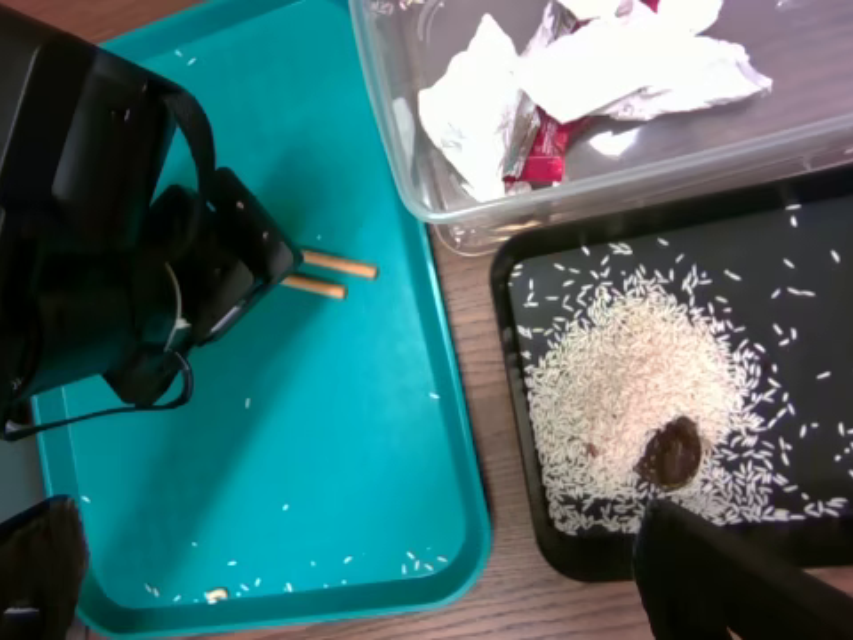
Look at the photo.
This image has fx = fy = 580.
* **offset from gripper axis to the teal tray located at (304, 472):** 1.4 in left and 7.0 in down
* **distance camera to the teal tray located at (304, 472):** 14.8 in
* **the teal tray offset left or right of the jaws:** 1.4 in left
